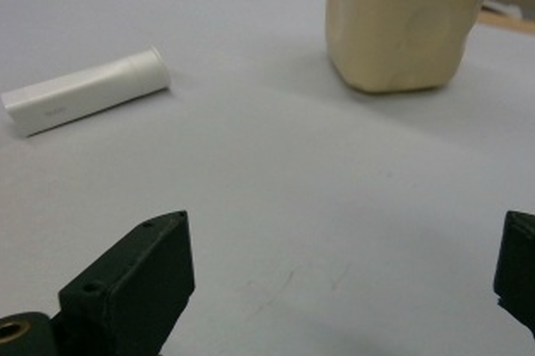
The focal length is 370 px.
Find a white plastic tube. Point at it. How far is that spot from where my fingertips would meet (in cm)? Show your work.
Where the fingertips would meet: pixel (340, 225), depth ≈ 11.2 cm
White plastic tube: pixel (51, 103), depth ≈ 20.7 cm
Ahead = object depth - fingertip depth = 20.7 - 11.2 = 9.5 cm
Right of the fingertips ≈ -15.5 cm
Down from the fingertips ≈ -6.3 cm
Distance = √(ahead² + right² + down²) = √(9.5² + (-15.5)² + (-6.3)²) = 19.2 cm
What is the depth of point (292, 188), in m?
0.188
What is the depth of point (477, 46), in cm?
30.5
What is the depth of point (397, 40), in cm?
21.5
